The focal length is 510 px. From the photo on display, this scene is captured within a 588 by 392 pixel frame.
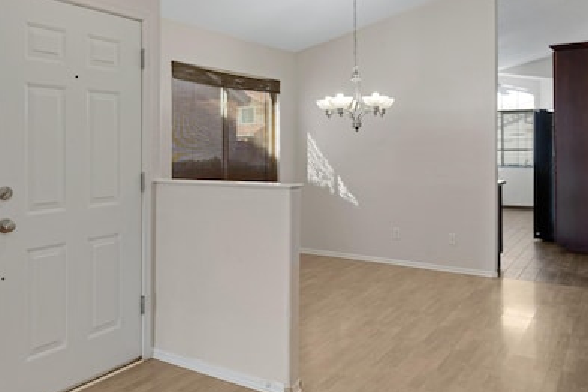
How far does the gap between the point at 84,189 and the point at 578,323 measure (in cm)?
368

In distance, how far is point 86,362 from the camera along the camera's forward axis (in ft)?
8.81

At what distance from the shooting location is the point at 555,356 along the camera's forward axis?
3427 mm

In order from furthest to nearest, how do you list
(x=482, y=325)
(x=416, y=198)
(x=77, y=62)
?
1. (x=416, y=198)
2. (x=482, y=325)
3. (x=77, y=62)

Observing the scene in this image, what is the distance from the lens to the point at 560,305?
4.60 m

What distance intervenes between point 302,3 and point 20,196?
3.61 meters

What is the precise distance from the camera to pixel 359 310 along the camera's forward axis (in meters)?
4.25

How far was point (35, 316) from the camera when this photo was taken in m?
2.41

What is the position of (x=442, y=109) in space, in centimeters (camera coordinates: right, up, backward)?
(158, 94, -570)

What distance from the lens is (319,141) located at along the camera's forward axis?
6.51 meters

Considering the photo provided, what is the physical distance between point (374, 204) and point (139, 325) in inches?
145

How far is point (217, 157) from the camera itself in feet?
17.8

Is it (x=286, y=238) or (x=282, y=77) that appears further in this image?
(x=282, y=77)

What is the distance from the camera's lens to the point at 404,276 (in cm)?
550

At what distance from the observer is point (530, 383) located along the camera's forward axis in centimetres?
301

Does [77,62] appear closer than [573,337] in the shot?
Yes

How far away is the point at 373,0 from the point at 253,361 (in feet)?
13.0

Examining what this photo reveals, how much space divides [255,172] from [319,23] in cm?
185

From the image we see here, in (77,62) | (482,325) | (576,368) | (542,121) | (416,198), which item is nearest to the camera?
(77,62)

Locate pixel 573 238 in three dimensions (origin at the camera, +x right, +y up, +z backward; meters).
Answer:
(3.45, -0.51, -6.86)

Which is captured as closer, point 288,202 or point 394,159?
point 288,202

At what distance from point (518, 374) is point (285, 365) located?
4.55 ft

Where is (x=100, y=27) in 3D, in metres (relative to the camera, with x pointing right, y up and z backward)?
(-1.06, 0.92, -2.64)
